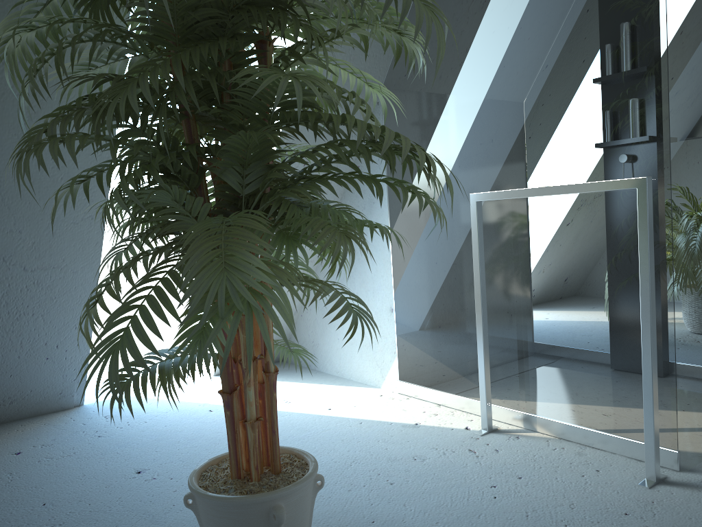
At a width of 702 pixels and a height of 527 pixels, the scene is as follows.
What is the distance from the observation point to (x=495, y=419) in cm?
231

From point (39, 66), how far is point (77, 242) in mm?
1256

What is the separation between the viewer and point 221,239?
1197 mm

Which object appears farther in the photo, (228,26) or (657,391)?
(657,391)

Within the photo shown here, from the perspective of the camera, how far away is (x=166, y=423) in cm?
254

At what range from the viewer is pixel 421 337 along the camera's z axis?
260cm

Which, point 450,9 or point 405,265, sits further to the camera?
point 405,265

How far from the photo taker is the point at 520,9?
2063mm

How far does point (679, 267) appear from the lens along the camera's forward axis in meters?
2.70

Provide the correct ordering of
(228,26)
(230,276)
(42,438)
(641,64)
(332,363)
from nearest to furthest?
(230,276)
(228,26)
(641,64)
(42,438)
(332,363)

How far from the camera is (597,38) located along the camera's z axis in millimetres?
1858

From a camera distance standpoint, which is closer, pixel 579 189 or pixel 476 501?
pixel 476 501

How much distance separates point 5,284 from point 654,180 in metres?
2.25

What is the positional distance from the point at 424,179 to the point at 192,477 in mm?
1568

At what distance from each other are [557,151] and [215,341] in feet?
4.54

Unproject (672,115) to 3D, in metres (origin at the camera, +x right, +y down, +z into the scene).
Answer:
(1.41, -0.65, 2.66)

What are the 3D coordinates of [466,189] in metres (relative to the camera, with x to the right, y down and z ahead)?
(0.44, -0.28, 2.33)

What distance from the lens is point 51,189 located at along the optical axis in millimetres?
2132

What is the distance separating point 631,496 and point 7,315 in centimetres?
225

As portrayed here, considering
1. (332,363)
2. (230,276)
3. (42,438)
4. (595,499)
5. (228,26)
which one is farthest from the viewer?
(332,363)

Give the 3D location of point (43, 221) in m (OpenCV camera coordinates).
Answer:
(-1.11, -0.15, 2.19)

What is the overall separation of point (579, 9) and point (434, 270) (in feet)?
3.55

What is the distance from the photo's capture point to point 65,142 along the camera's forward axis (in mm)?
1006
